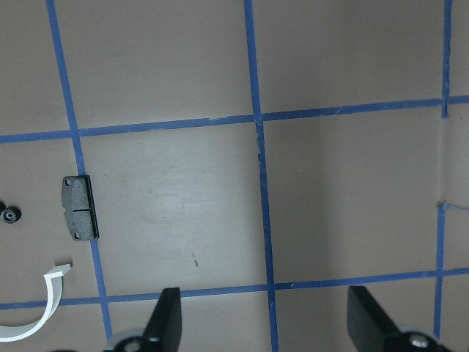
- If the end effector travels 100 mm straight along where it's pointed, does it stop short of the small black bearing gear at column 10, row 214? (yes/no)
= Yes.
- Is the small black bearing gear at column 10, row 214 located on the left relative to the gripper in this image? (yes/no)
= Yes.
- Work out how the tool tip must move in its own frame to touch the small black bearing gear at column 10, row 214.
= Left by 321 mm; down by 27 mm; forward by 296 mm.
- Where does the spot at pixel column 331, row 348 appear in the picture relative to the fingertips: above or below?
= Below.
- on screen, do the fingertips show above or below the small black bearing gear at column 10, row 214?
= Below.
